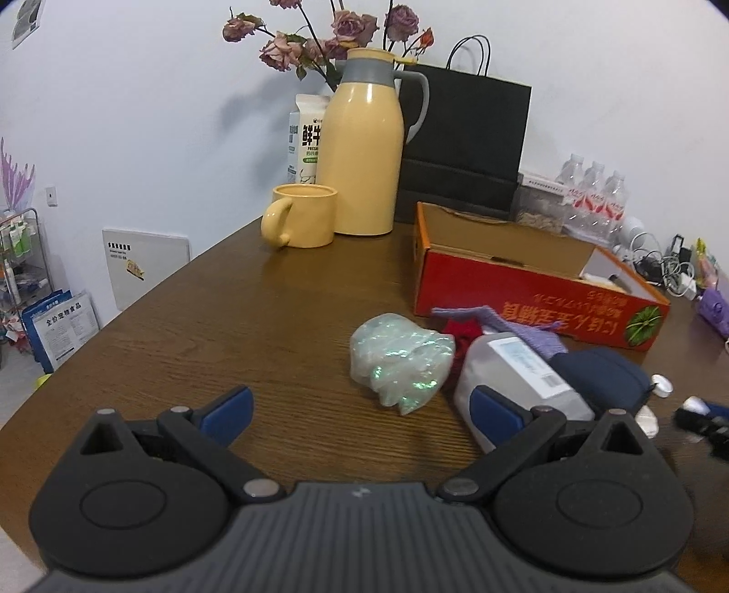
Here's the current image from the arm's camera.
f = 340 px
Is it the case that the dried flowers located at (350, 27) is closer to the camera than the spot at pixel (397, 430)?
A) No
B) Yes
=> A
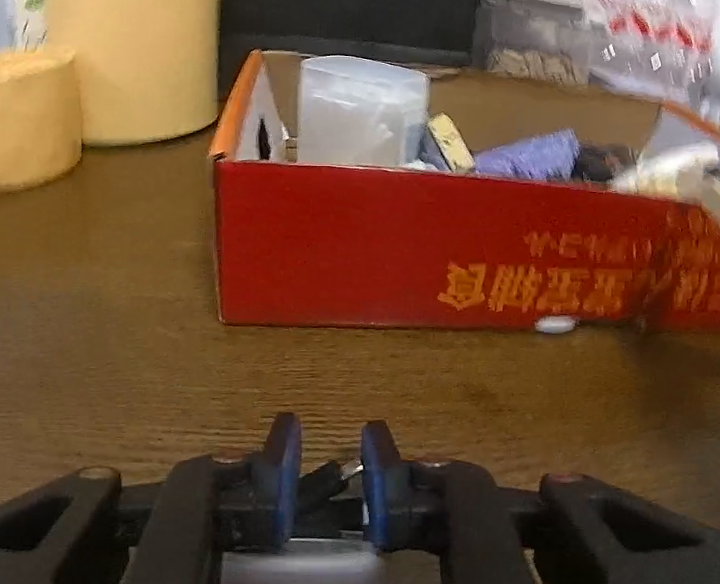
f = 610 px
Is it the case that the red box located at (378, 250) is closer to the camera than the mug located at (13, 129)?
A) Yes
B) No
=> A
